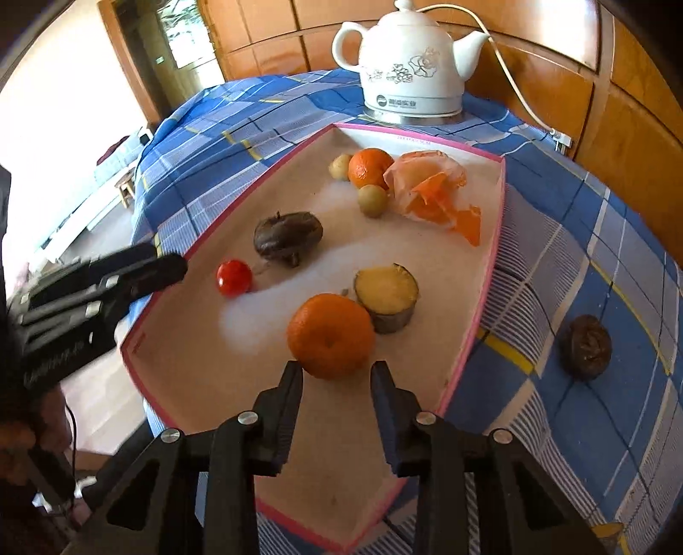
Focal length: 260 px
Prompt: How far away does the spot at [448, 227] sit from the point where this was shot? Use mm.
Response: I'd estimate 178 mm.

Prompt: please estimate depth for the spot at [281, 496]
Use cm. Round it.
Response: Looks like 11 cm.

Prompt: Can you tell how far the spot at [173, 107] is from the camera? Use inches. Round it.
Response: 99 in.

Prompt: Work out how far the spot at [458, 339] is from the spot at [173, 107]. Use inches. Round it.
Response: They're about 174 in apart.

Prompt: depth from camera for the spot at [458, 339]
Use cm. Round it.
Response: It's 14 cm away.

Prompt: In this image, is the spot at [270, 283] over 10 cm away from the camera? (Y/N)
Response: Y

